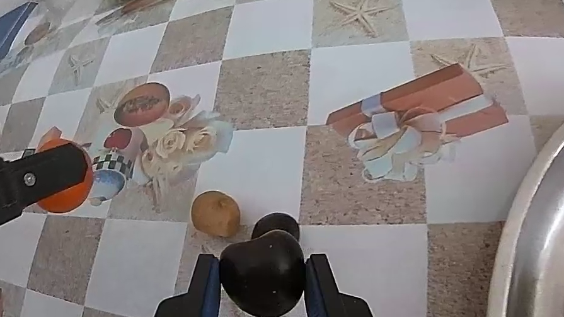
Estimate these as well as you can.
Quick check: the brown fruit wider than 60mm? No
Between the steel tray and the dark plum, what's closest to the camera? The dark plum is closer to the camera.
